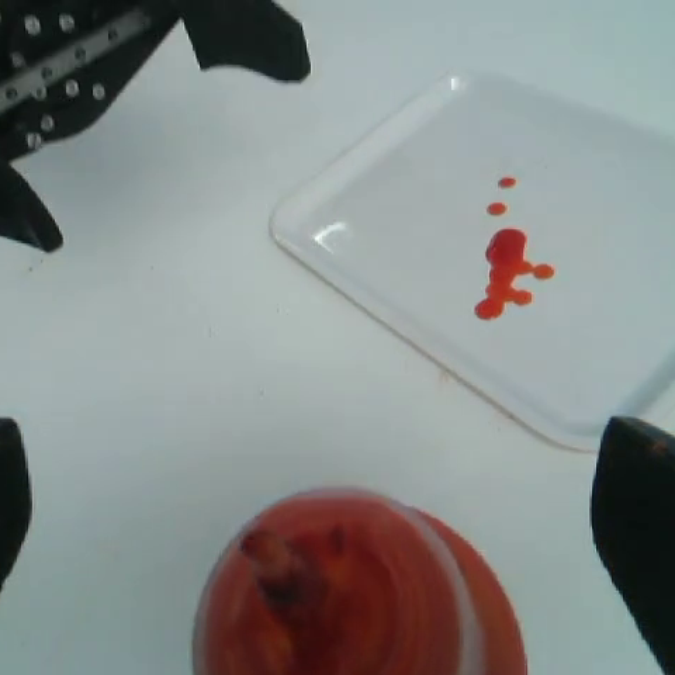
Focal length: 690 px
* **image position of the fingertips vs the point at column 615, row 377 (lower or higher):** Lower
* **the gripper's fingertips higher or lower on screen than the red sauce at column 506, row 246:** Lower
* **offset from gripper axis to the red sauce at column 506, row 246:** Right by 119 mm / down by 30 mm
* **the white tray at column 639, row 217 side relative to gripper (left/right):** Right
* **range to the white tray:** 379 mm
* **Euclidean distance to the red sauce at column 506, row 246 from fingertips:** 303 mm
